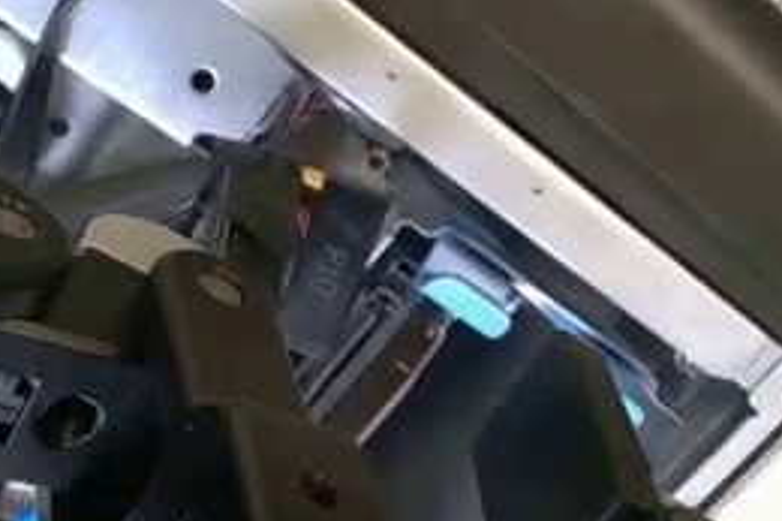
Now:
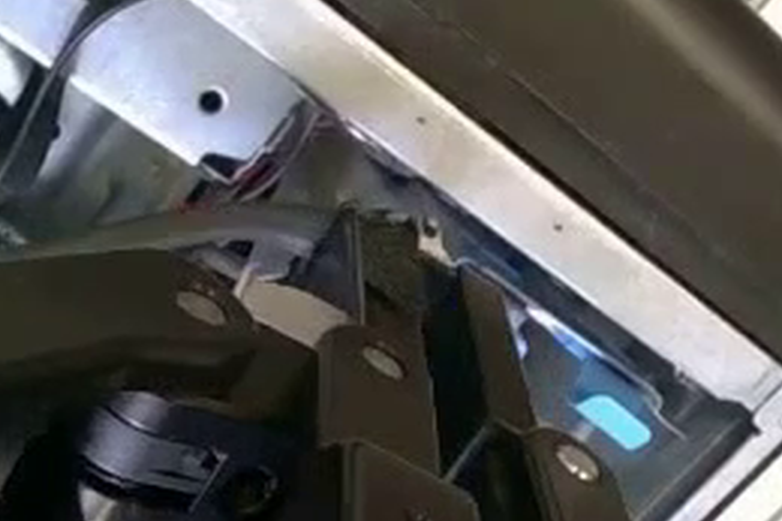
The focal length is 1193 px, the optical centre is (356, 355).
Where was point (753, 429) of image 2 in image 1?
[749, 410]
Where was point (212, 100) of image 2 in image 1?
[203, 79]
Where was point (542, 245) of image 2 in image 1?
[524, 212]
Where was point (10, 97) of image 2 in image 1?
[14, 88]
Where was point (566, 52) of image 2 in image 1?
[541, 6]
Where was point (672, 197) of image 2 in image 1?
[655, 161]
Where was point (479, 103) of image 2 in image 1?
[452, 60]
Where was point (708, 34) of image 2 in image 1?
out of view
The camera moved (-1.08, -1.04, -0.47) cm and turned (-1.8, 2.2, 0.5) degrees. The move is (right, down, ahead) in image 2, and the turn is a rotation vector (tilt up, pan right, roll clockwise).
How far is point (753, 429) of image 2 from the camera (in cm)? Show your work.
Match in image 1: (749, 410)
Lens distortion: small
Without the rotation = (749, 410) rotated by (1.8, -2.2, -0.5) degrees = (699, 369)
Parallax in y = 369 − 429 = -60 px
Pixels from centre = 369 − 355 = 14 px
Depth = (focal length × move down − pixels from centre × move ahead) ÷ parallax = (1193 × (-1.04) − 14 × (-0.47)) ÷ (-60) = (-1240.72 − (-6.58)) ÷ (-60) = -1234.14 ÷ (-60) = 20.6 cm
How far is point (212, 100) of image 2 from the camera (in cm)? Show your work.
Match in image 1: (203, 79)
Lens distortion: small
Without the rotation = (203, 79) rotated by (1.8, -2.2, -0.5) degrees = (152, 39)
Parallax in y = 39 − 100 = -61 px
Pixels from centre = 39 − 355 = -316 px
Depth = (focal length × move down − pixels from centre × move ahead) ÷ parallax = (1193 × (-1.04) − (-316) × (-0.47)) ÷ (-61) = (-1240.72 − 148.52) ÷ (-61) = -1389.24 ÷ (-61) = 22.8 cm
